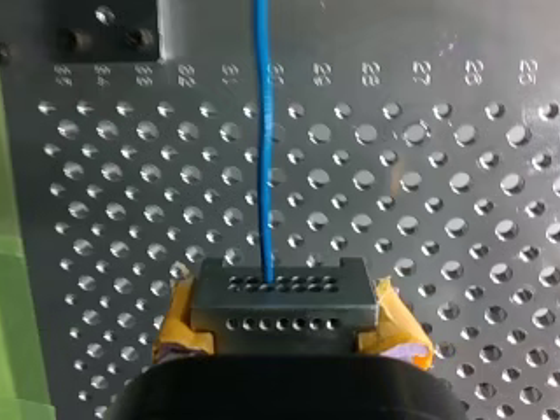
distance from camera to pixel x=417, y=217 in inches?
9.1 in
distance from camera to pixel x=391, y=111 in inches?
8.8 in
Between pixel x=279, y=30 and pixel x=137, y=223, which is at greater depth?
Pixel x=137, y=223
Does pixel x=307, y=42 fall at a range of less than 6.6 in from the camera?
No
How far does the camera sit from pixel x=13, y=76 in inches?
9.8 in
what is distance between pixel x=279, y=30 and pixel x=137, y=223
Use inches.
4.4 in
